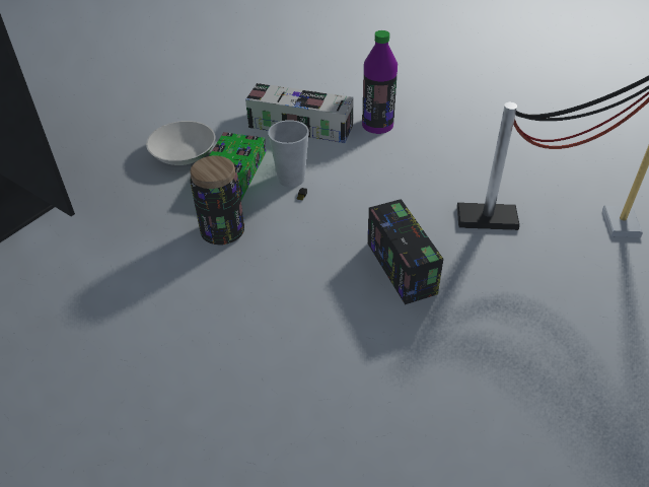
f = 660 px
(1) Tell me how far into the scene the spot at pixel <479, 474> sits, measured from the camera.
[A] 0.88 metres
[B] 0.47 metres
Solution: A
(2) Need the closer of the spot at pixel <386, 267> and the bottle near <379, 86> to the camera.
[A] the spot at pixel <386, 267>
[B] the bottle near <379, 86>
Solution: A
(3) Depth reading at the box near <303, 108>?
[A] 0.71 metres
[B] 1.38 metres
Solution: B
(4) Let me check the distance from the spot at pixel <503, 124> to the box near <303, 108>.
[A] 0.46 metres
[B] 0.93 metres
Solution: A
